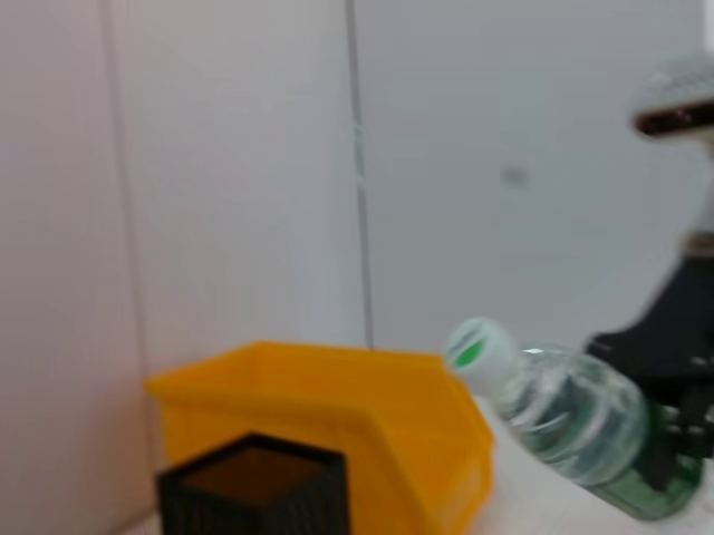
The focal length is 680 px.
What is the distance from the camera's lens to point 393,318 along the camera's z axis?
2.913 ft

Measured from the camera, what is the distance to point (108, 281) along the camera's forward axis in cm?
52.6

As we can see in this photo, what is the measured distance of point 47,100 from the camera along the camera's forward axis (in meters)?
0.47

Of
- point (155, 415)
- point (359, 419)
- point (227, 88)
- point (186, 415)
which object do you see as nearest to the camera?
point (359, 419)

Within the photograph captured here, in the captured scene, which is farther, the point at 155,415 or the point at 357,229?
the point at 357,229

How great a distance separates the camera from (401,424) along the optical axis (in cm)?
53.0

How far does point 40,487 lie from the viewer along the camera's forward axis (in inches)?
18.71

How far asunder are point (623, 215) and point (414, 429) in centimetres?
39.1

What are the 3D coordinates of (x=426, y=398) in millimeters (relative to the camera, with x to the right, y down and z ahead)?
(59, 99, 522)

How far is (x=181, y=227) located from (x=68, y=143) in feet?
0.43

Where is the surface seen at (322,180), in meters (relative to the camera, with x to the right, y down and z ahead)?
(-0.032, -0.110, 0.824)

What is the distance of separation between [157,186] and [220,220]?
0.09 meters

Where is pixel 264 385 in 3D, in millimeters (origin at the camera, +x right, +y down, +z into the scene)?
(-73, 100, 590)

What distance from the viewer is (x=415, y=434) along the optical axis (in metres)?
0.52

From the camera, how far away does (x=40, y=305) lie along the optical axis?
47.3 cm

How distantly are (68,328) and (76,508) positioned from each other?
0.439 ft

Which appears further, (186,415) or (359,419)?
(186,415)

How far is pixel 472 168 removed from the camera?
81.8 cm

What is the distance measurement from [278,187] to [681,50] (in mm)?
446

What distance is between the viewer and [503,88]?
790mm

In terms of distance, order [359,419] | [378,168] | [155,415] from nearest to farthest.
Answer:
[359,419], [155,415], [378,168]

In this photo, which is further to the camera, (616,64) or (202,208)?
(616,64)

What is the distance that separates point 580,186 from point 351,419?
485mm
